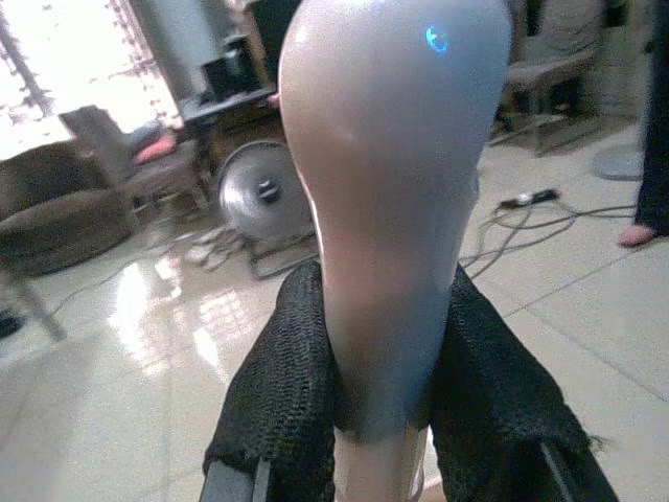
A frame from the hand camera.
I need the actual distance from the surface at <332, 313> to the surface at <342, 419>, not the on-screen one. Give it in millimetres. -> Around 23 mm.
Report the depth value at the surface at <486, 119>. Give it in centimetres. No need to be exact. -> I'd estimate 6 cm.
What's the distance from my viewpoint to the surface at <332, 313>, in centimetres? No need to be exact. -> Roughly 6 cm.
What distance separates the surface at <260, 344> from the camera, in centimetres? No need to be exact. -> It's 7 cm away.
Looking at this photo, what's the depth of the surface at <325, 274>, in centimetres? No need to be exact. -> The camera is 6 cm from the surface at <325, 274>.
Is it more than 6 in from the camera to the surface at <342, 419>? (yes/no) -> no
